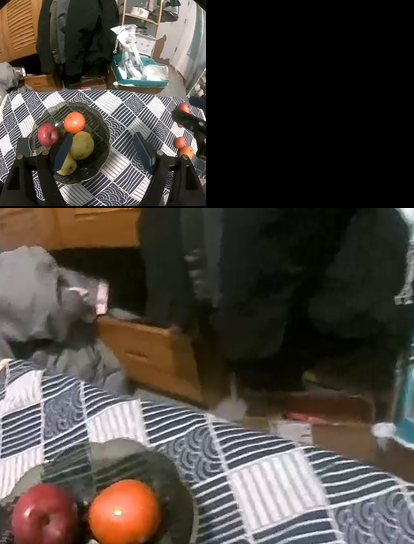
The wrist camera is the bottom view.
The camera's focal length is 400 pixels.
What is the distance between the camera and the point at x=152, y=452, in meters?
Roughly 0.374 m.
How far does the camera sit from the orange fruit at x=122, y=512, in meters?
Roughly 0.314 m.
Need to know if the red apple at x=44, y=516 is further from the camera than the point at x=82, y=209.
No.
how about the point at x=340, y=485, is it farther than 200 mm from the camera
Yes.
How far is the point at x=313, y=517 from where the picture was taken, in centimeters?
Roughly 30.8 cm.
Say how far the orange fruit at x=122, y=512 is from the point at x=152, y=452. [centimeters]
Roughly 7.4 cm.
